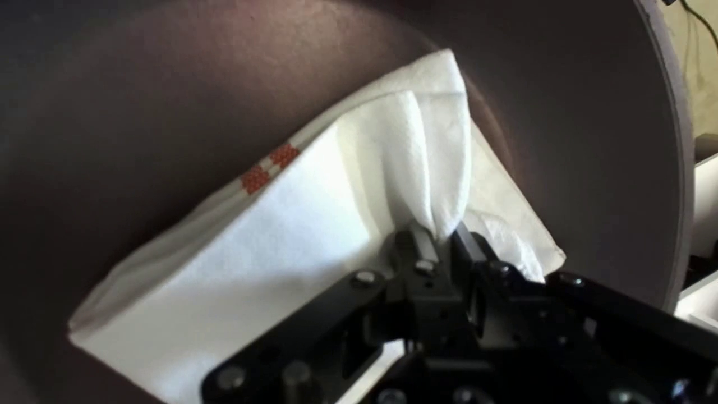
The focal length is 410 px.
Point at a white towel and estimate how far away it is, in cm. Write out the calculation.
Location: (395, 166)
Edge pixels: (117, 371), (497, 159)
Size in pixels = sqrt((497 - 117)**2 + (371 - 159)**2) = 435 px
Actual size ~ 16.0 cm
Distance from the camera = focal length * actual size / size in pixels = 410 * 16.0 / 435 = 15.1 cm
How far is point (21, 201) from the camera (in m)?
0.143
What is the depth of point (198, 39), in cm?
14.5
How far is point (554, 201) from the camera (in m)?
0.167
